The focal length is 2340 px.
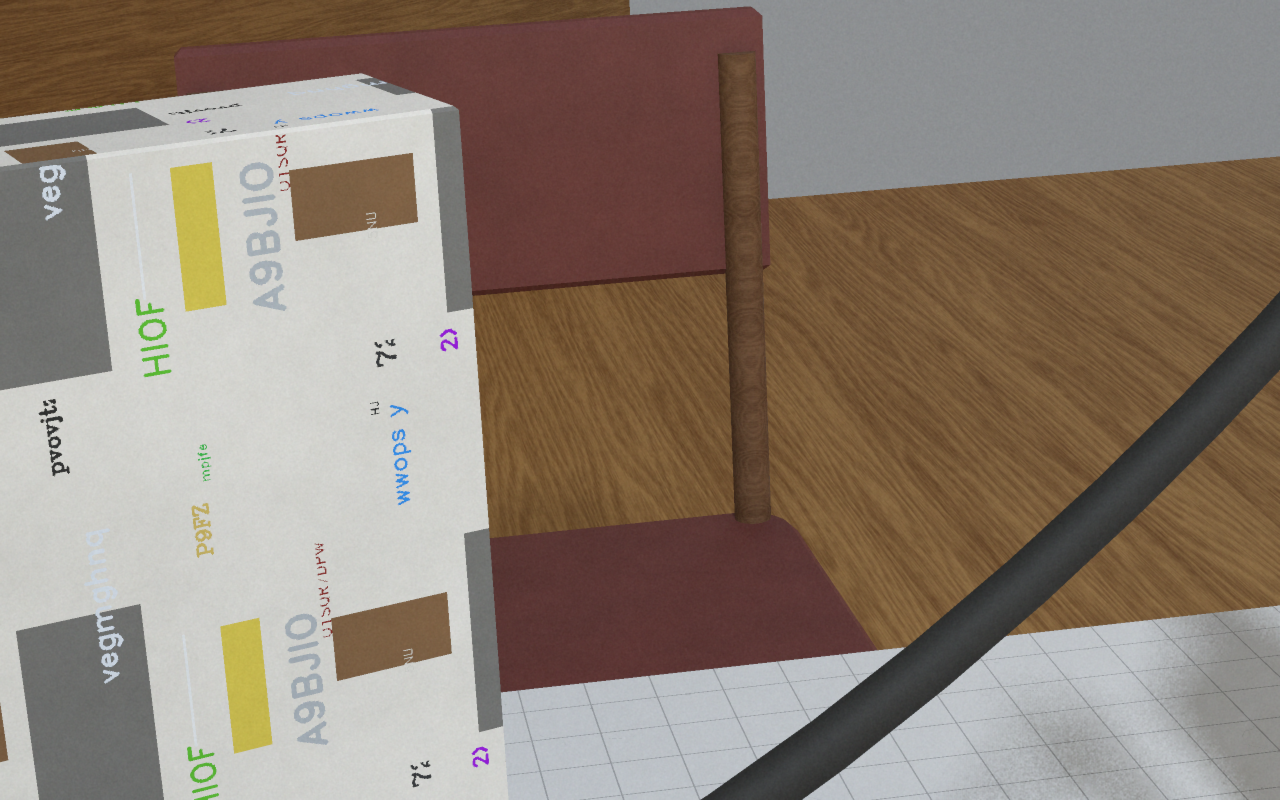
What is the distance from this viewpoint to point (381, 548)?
0.493m

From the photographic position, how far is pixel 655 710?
0.874 meters

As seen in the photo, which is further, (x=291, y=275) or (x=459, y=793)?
(x=459, y=793)

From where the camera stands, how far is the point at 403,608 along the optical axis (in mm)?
499

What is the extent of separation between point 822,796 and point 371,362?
370mm

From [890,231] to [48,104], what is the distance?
164.9cm

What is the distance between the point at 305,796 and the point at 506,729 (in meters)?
0.369

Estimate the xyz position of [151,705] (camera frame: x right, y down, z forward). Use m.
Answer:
(-0.100, 0.062, 0.478)

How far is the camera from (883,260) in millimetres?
4426

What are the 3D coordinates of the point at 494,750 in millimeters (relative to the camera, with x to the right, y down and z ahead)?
(-32, 77, 518)

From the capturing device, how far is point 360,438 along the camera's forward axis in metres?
0.484

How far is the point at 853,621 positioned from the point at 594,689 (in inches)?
28.62

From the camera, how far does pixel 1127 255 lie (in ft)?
14.348

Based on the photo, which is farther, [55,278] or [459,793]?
[459,793]

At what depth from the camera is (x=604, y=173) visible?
170.8 centimetres

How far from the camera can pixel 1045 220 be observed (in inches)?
183.95

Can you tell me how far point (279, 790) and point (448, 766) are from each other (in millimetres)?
39

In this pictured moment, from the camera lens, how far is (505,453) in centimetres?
343.7

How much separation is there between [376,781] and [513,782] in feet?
1.056

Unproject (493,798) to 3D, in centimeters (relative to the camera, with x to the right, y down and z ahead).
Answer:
(-3.3, 8.9, 52.1)
